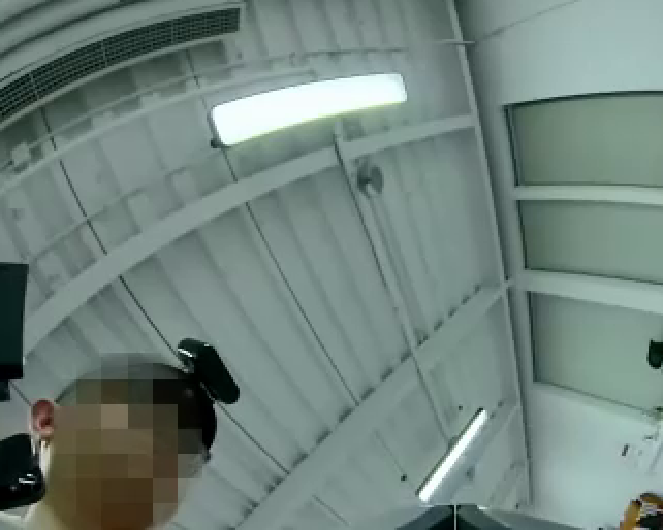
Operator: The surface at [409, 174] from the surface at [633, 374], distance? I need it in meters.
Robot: 3.15
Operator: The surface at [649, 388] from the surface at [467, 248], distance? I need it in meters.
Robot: 2.63
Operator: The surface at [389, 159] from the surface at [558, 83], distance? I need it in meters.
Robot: 1.43
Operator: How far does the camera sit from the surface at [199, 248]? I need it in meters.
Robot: 1.71
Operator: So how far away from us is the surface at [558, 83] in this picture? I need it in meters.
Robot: 1.95
